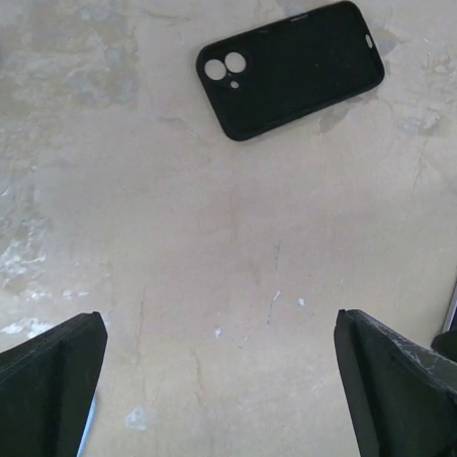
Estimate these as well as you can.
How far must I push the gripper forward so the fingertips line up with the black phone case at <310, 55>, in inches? About 10.7 in
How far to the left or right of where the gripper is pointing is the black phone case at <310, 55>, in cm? 6.2 cm right
